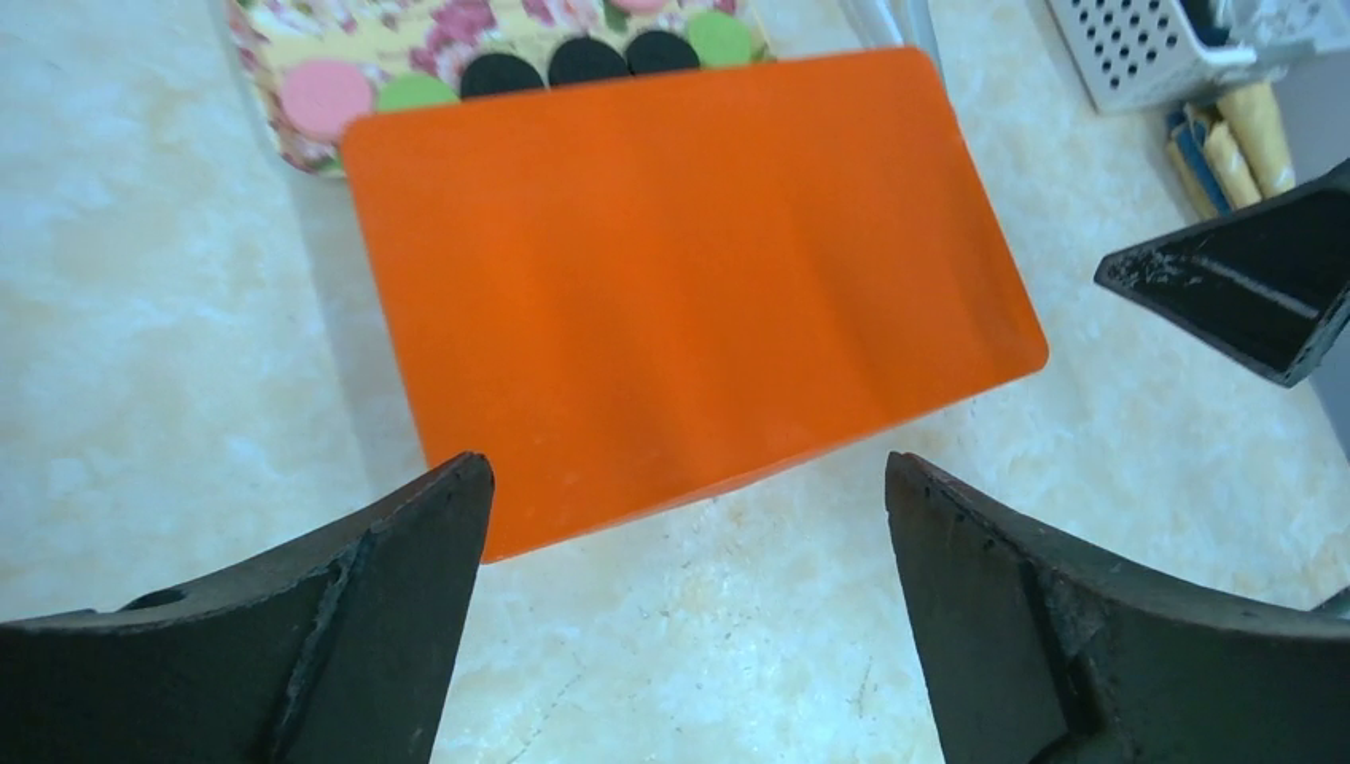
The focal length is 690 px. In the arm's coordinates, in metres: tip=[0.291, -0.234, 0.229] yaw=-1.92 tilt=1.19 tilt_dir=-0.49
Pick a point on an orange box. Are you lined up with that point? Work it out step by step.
Orange box: pixel (691, 261)
Where the gripper would land if it went straight down: (575, 527)
Gap right in the image ≈ 0.048 m
Gap up in the image ≈ 0.124 m
Image right, in the arm's axes = (cos(yaw), sin(yaw)) = (cos(-1.92), sin(-1.92)) = (-0.342, -0.940)
Image up, in the arm's axes = (-sin(yaw), cos(yaw)) = (0.940, -0.342)
Move = gap right * image right + gap up * image up = 0.048 * (-0.342, -0.940) + 0.124 * (0.940, -0.342) = (0.100, -0.088) m
New position = tip + move = (0.291, -0.234) + (0.100, -0.088) = (0.391, -0.322) m
Length of the move = sqrt(0.100^2 + (-0.088)^2) = 0.133 m
Lined up (within 0.02 m)? 0.133 >= 0.02, so no
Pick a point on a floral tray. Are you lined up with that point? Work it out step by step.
Floral tray: pixel (390, 35)
Where the gripper would land if it went straight down: (575, 527)
Gap right in the image ≈ -0.106 m
Gap up in the image ≈ 0.264 m
Image right, in the arm's axes = (cos(yaw), sin(yaw)) = (cos(-1.92), sin(-1.92)) = (-0.342, -0.940)
Image up, in the arm's axes = (-sin(yaw), cos(yaw)) = (0.940, -0.342)
Move = gap right * image right + gap up * image up = -0.106 * (-0.342, -0.940) + 0.264 * (0.940, -0.342) = (0.284, 0.009) m
New position = tip + move = (0.291, -0.234) + (0.284, 0.009) = (0.575, -0.225) m
Length of the move = sqrt(0.284^2 + 0.009^2) = 0.284 m
Lined up (within 0.02 m)? 0.284 >= 0.02, so no
